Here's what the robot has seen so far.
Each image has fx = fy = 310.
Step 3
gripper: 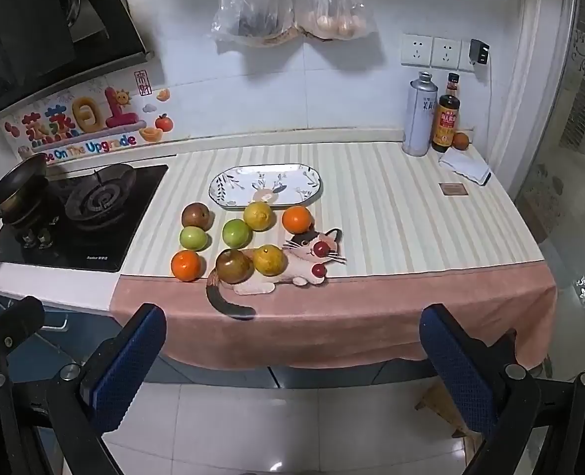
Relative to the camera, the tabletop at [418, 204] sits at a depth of 696 millimeters.
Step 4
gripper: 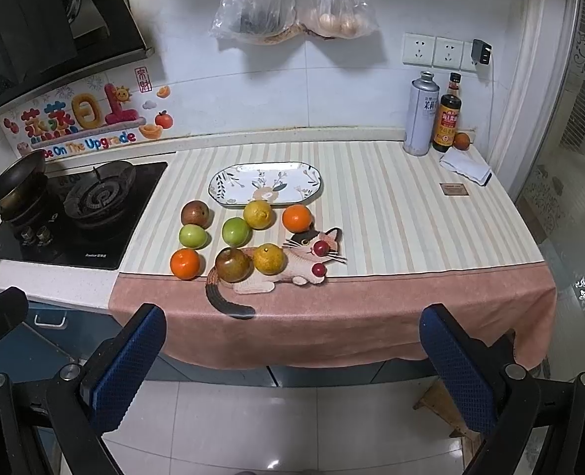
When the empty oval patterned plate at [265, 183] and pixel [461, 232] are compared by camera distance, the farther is the empty oval patterned plate at [265, 183].
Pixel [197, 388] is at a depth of 1147 millimeters.
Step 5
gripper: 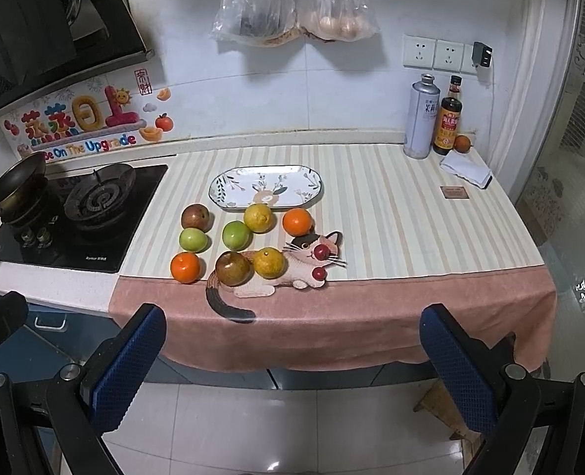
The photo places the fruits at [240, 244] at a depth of 622 millimeters.
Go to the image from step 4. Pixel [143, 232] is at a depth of 690 millimeters.
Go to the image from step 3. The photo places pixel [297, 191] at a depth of 742 millimeters.
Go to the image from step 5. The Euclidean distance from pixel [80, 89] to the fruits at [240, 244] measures 753 millimeters.
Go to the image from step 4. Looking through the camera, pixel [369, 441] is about 977 millimeters away.
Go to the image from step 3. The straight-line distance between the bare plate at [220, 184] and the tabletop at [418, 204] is 502 millimeters.
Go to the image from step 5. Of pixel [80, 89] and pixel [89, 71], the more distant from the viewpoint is pixel [80, 89].
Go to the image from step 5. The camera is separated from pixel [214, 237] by 671 millimeters.
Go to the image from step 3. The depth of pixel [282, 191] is 747 millimeters.
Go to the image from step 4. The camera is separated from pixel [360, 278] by 574 millimeters.
